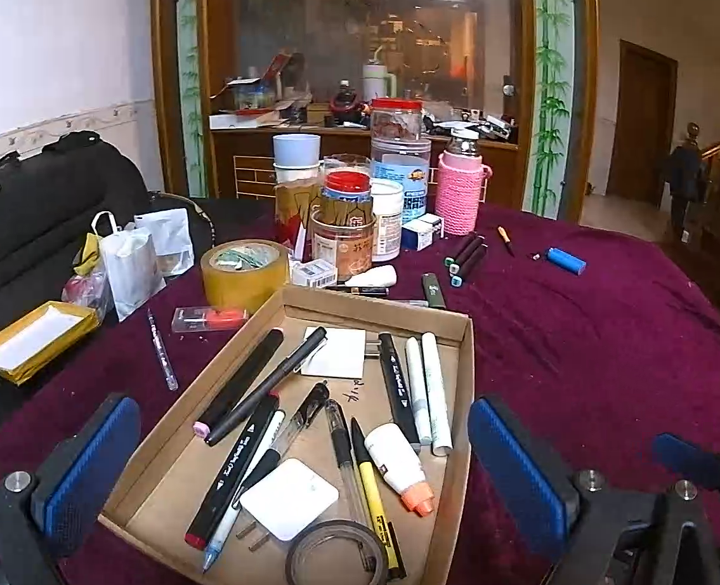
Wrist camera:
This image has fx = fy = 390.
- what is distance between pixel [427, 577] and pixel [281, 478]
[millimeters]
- Just about 117 millimeters.
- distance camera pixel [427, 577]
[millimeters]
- I'd say 188 millimeters.
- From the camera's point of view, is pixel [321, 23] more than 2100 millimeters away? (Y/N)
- N
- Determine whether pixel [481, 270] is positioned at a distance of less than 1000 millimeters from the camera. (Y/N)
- Y
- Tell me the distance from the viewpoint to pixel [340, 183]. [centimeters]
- I'd say 46.5 centimeters.
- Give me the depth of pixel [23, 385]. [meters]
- Looks like 0.652 meters.
